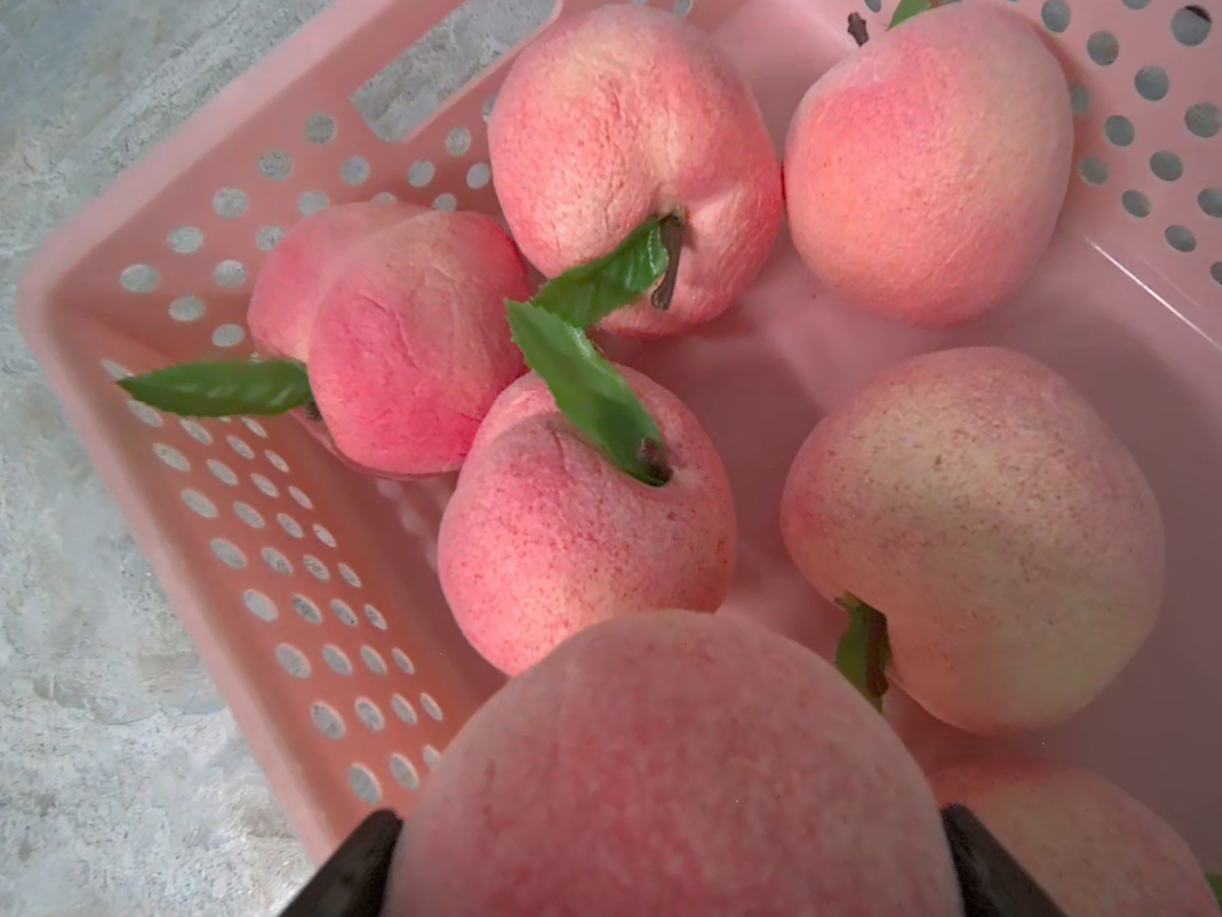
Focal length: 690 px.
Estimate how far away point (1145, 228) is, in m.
0.192
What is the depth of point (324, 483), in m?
0.216
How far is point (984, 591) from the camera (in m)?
0.138
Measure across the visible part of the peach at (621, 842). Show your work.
Real size ~ 6.3 cm
Edge pixels: (399, 842), (944, 842)
Size in the image = 944 - 399 = 545 px
